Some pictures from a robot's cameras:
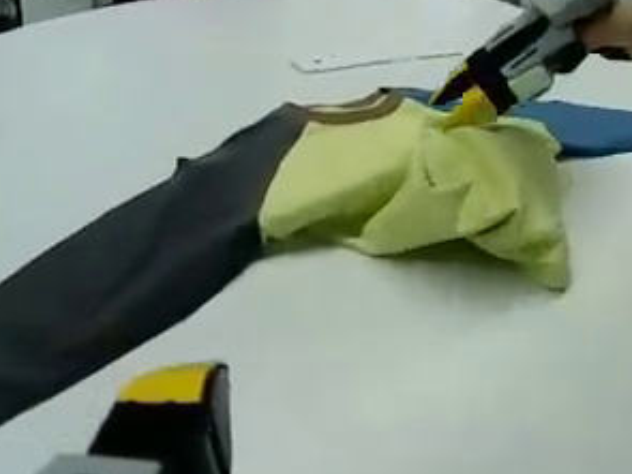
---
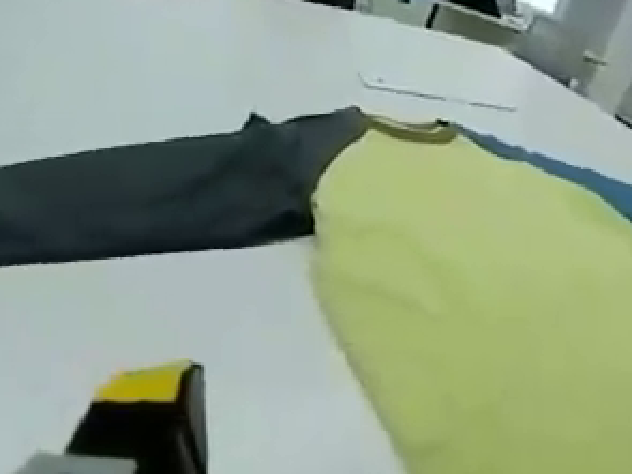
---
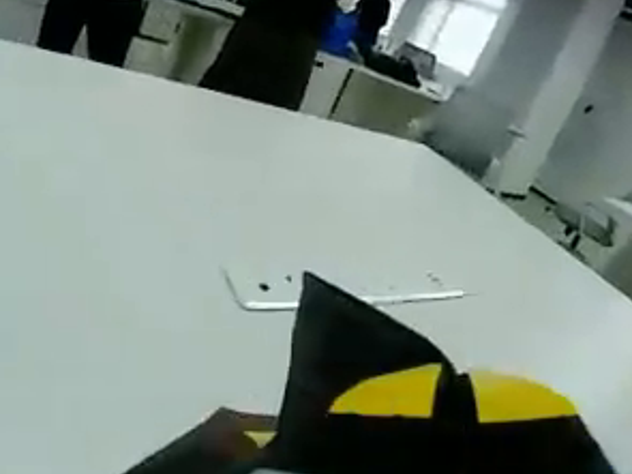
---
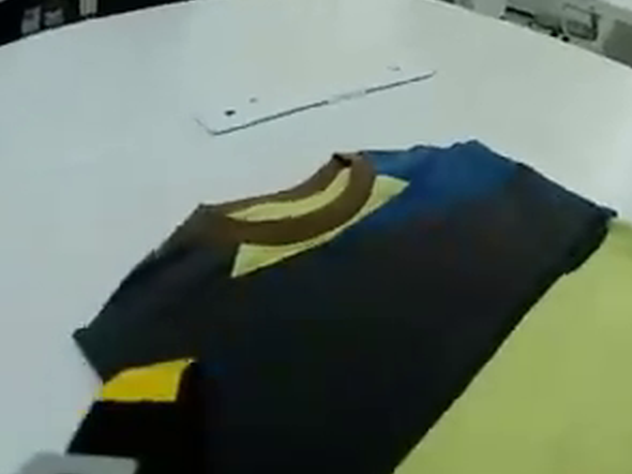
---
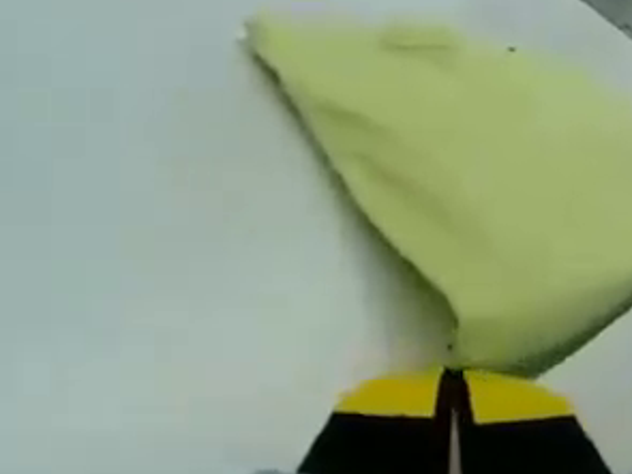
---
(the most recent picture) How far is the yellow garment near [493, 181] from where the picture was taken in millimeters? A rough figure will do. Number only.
195
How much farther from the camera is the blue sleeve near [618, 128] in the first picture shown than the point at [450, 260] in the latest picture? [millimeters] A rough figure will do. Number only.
286
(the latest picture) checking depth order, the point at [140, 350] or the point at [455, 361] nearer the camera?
point at [140, 350]
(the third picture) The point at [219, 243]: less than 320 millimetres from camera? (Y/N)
N
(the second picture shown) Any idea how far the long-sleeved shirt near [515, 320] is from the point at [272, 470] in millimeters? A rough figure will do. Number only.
178
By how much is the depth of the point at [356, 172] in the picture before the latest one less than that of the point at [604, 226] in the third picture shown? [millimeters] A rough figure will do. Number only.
2273
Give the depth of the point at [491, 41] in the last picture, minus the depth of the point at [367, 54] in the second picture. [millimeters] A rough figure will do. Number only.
-384
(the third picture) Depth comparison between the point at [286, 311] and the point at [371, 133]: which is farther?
point at [371, 133]
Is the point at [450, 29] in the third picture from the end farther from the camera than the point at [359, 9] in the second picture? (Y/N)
Y
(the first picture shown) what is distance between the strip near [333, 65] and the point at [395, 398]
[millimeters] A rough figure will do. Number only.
455
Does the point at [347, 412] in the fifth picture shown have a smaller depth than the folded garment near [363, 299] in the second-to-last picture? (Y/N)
Y
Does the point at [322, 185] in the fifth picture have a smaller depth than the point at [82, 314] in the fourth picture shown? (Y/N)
Y
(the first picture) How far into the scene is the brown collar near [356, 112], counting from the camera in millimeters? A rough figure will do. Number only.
432
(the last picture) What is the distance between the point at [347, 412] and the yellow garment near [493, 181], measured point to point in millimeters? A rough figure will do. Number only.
140
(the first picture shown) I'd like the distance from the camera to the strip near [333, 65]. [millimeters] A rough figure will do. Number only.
558
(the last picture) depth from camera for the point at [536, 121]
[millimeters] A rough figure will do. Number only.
254
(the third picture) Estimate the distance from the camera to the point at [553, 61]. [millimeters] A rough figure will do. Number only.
3603
